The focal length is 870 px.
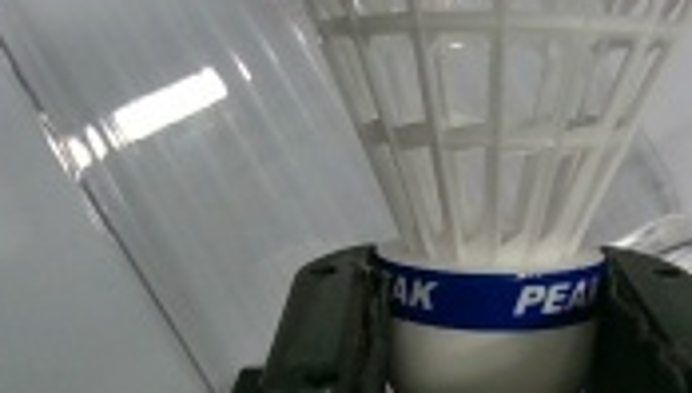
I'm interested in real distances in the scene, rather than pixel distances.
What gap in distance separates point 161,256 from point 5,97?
6.4 centimetres

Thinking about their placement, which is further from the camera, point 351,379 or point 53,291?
point 53,291

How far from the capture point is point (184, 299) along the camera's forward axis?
250 mm

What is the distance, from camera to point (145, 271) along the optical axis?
251mm

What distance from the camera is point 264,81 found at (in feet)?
0.875

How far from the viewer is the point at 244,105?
0.868ft

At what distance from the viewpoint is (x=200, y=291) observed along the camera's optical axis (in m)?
0.251

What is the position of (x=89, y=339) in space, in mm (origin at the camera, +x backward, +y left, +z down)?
(-247, 72, 41)

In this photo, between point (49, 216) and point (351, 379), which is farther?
point (49, 216)

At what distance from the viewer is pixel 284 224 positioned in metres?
0.258

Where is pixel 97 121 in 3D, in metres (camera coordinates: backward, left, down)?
(-0.260, 0.072, -0.021)

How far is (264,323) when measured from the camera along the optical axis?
0.251 metres

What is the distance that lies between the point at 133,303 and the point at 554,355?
182 millimetres

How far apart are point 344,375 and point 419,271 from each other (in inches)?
0.65

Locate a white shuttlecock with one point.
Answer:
(499, 117)

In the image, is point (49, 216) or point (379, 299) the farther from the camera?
point (49, 216)

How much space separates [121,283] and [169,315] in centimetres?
1.6

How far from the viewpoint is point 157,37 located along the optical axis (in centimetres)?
26.7
